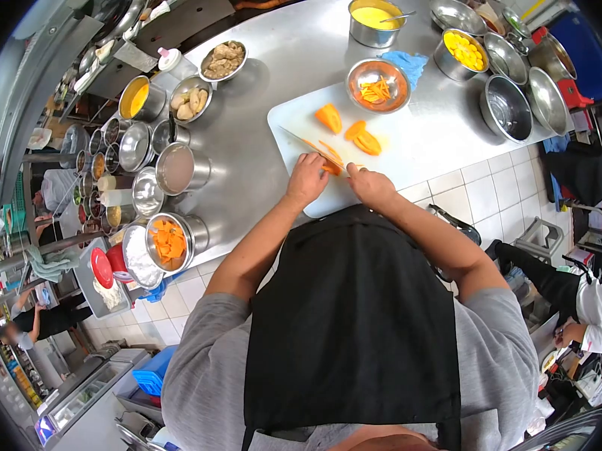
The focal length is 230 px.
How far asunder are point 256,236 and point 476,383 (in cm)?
44.6

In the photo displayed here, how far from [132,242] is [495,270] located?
1.032 m

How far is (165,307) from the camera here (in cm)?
165.2

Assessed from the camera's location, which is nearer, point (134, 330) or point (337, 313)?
point (337, 313)

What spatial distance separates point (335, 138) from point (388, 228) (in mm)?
309

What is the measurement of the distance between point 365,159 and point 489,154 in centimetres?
46.1

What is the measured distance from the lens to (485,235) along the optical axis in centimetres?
119.3

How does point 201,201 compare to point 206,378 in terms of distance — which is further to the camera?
point 201,201

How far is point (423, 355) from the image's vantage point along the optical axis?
176 millimetres

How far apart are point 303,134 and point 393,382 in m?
0.581

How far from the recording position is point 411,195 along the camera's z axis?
1294 mm

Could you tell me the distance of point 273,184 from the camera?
2.139ft

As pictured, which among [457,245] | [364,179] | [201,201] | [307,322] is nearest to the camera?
[307,322]

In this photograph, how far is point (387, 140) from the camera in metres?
0.570

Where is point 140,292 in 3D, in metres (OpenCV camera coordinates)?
(-0.824, 0.336, 0.937)

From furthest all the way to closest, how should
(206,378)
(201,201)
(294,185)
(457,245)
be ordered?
(201,201), (294,185), (457,245), (206,378)

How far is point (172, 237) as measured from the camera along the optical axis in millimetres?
581

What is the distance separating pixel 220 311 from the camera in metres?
0.305

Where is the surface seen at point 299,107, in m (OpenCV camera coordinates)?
(-0.007, -0.323, 0.574)

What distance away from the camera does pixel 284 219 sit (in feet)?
1.678

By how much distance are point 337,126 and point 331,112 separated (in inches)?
1.66

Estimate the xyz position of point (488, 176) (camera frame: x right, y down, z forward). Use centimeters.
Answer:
(126.4, -34.0, 115.6)

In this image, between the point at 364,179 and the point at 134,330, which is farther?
the point at 134,330
